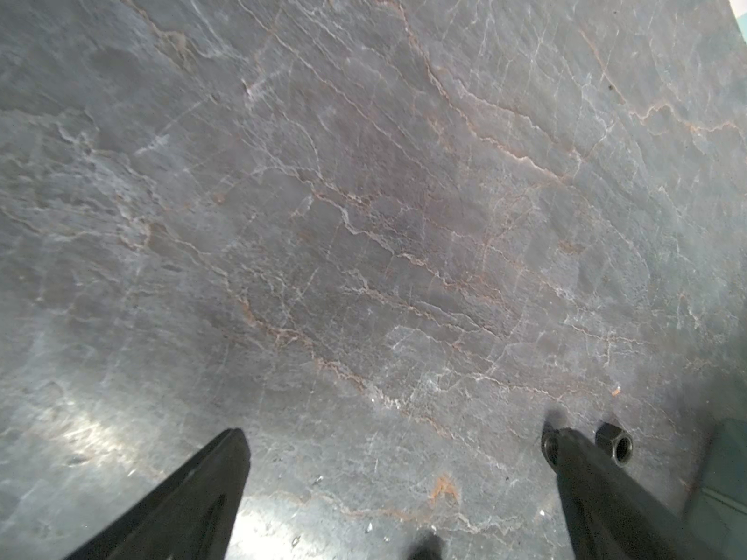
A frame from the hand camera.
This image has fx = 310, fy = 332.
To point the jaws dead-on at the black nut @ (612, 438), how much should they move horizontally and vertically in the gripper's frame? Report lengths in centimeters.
right by 13.7 centimetres, down by 9.0 centimetres
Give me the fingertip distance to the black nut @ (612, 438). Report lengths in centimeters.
~17.7 centimetres
